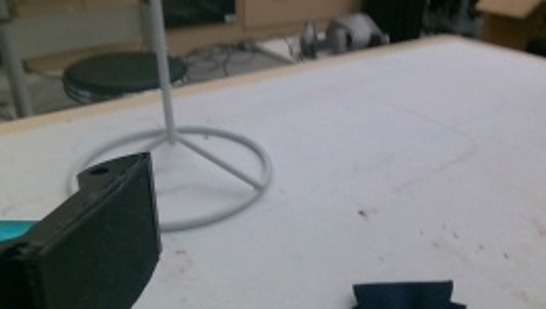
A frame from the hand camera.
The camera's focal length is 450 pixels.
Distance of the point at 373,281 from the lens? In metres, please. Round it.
0.24 m
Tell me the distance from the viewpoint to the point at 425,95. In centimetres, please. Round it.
48 cm
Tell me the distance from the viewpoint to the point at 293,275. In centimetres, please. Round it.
24 cm
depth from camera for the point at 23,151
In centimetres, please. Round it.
36 cm
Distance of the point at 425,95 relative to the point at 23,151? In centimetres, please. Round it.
38 cm
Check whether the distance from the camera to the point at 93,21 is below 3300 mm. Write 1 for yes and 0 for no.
1
